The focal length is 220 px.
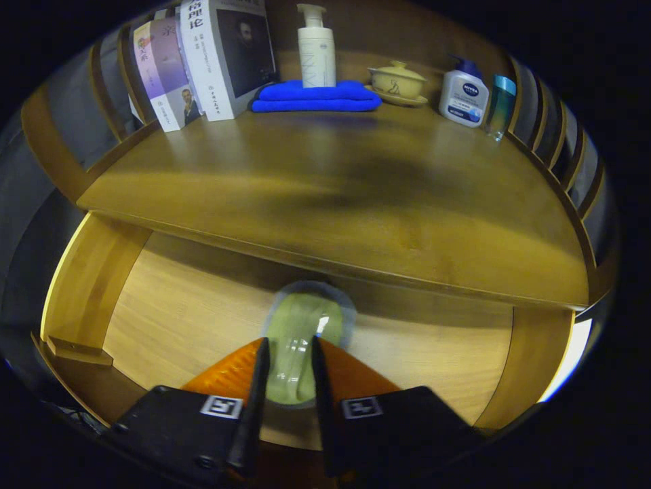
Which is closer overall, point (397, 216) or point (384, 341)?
point (397, 216)

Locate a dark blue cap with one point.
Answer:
(467, 67)

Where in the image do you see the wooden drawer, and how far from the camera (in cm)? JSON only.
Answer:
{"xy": [175, 306], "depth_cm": 19.1}

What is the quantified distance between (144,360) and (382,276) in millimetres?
261

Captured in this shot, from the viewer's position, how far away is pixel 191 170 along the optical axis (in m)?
0.135

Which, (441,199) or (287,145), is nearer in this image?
(441,199)

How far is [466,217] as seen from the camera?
0.115 metres

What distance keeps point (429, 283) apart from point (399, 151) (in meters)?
0.116

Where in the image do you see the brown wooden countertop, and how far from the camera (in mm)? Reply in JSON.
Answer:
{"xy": [372, 196], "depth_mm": 120}

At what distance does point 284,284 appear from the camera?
212mm

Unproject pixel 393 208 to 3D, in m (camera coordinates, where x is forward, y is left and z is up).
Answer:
(0.115, -0.037, 0.023)

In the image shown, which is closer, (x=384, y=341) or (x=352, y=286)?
(x=384, y=341)

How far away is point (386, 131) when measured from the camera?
0.170 m

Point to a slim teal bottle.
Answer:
[500, 105]

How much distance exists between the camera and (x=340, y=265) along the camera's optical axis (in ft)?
0.318

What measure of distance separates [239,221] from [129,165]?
186 millimetres

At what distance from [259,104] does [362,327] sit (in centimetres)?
27.6

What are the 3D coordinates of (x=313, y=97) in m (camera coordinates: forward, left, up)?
(0.181, 0.006, 0.174)

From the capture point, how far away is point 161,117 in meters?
0.162

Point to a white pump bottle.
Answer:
(317,51)

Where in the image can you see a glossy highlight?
[301,339]

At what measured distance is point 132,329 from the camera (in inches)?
6.54

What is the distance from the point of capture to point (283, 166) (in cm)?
13.4
